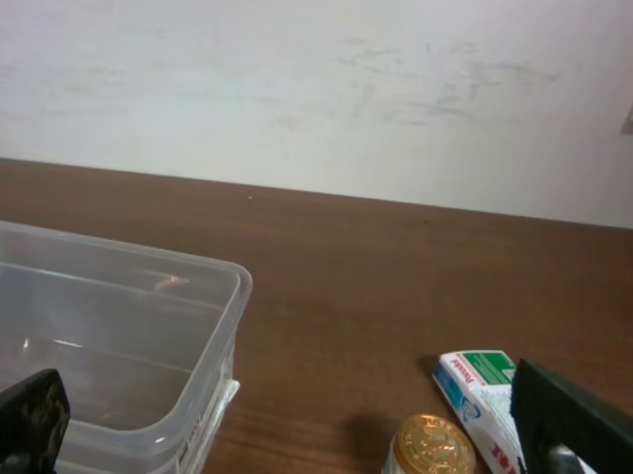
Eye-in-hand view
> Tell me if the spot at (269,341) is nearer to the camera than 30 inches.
yes
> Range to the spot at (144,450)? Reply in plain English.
Measured from the camera, the spot at (144,450) is 6.3 inches away.
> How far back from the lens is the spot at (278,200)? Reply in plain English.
From where the picture was taken, the spot at (278,200) is about 23.7 inches away.
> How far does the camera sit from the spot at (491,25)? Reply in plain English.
From the lens, the spot at (491,25) is about 20.9 inches away.
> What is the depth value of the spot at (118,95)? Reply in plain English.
The depth at the spot at (118,95) is 22.9 inches.
